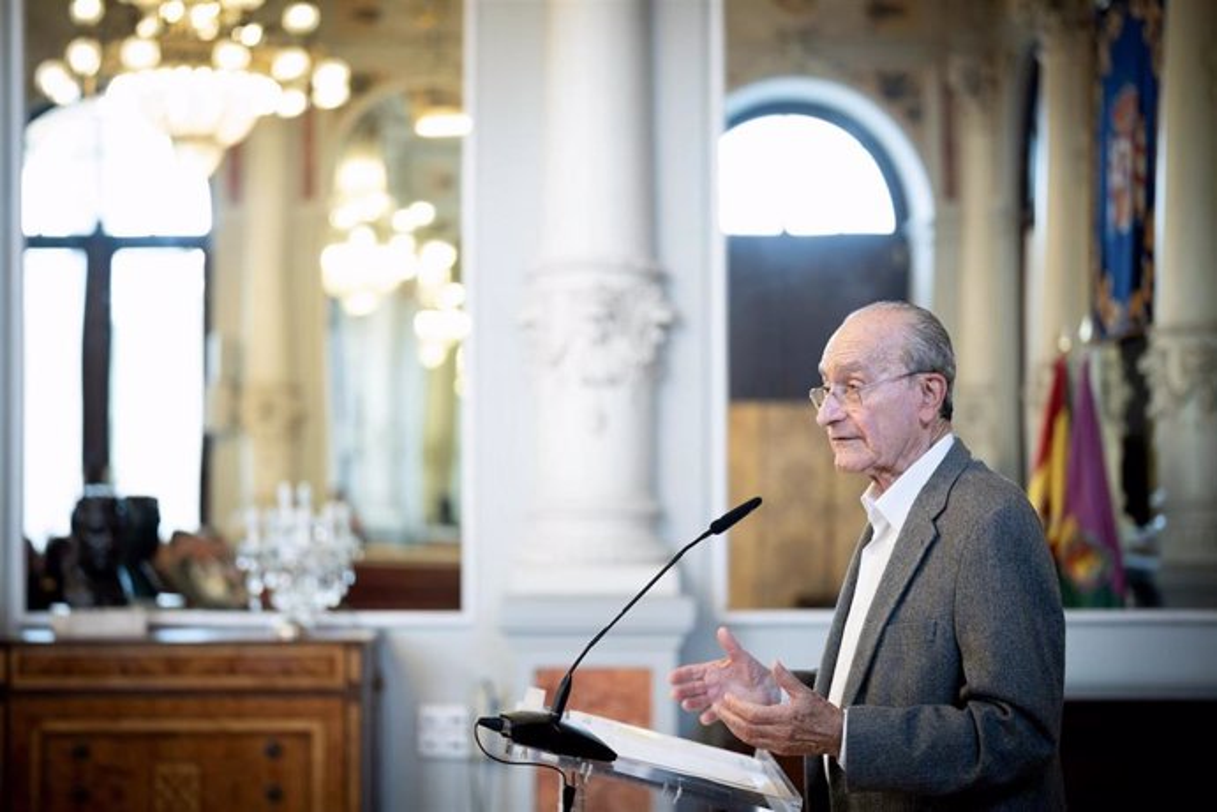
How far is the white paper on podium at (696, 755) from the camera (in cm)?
241.6
